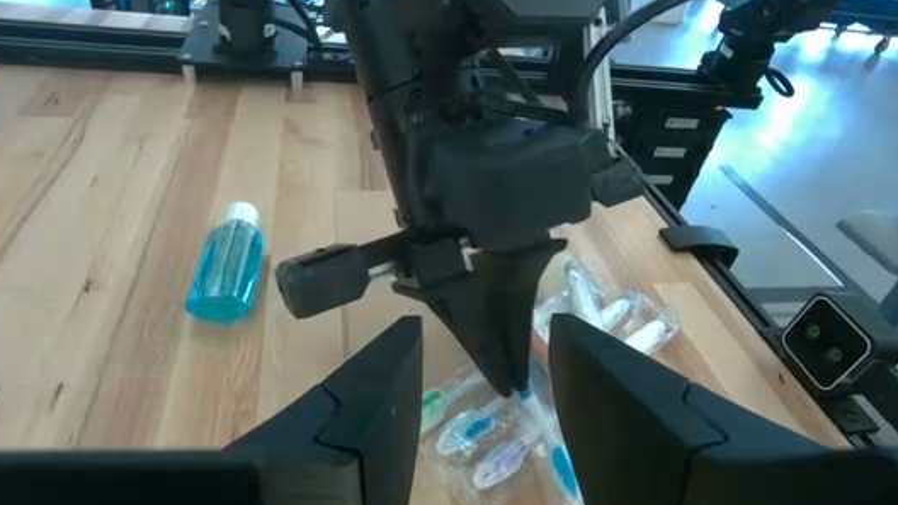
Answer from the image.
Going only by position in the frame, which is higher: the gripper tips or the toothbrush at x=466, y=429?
the gripper tips
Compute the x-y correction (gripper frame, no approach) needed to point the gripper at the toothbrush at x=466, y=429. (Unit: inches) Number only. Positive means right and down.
[0.1, 5.1]
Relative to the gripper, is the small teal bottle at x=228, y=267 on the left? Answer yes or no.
yes
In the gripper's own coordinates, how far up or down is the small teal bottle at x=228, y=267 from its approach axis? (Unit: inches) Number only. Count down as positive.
2.8
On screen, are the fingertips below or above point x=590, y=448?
above
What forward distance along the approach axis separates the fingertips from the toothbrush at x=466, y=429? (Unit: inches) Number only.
5.2
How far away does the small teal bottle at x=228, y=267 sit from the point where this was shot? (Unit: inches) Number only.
12.7
